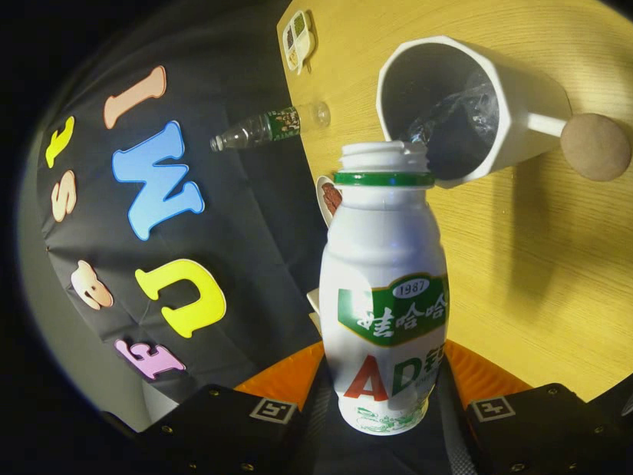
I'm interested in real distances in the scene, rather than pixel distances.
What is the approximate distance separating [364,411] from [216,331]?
882 mm

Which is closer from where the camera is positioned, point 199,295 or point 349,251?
point 349,251

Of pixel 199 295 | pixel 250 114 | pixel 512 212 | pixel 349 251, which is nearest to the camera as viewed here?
pixel 349 251

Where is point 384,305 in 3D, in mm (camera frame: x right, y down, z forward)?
(22, 26, 79)

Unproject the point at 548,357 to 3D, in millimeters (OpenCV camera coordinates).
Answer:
(269, 176, 172)

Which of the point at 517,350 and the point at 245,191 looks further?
the point at 245,191

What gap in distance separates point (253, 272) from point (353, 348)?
2.512 feet

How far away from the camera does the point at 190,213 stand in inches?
28.48

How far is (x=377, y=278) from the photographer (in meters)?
0.079

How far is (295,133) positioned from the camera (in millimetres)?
428

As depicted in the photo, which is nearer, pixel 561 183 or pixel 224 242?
pixel 561 183

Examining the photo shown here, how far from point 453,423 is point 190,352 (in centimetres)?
105.7

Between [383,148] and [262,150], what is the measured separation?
0.723 metres

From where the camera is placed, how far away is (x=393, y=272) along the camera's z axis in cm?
7.8

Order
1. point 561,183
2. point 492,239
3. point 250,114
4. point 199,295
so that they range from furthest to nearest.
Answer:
point 199,295
point 250,114
point 492,239
point 561,183

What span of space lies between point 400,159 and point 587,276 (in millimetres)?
209

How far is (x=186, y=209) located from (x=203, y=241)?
5.03 inches

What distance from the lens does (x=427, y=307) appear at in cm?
8.2

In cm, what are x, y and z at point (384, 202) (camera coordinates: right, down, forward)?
(2.2, -1.3, 8.0)

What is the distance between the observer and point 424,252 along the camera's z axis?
80 millimetres

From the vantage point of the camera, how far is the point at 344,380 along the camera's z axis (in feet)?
0.331

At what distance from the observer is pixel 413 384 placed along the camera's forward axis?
91 mm

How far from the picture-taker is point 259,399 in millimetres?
76
